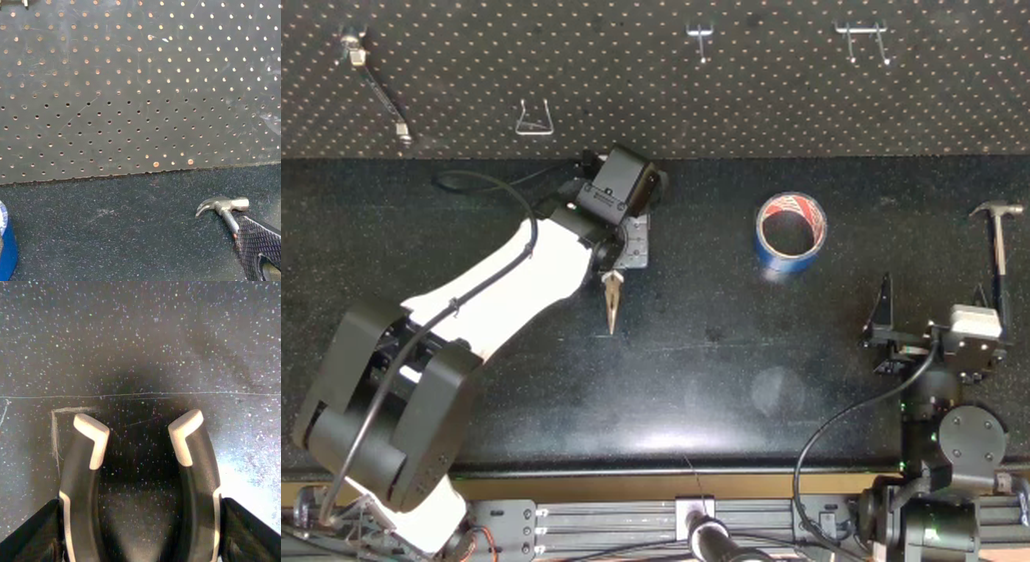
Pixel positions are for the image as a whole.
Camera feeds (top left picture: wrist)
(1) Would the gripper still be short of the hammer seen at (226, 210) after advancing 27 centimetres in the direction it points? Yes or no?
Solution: No.
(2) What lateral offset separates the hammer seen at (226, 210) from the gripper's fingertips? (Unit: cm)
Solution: I'd say 12.0 centimetres right.
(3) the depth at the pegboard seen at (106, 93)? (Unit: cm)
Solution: Looks like 31.6 centimetres.
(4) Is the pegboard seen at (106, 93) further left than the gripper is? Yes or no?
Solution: Yes.
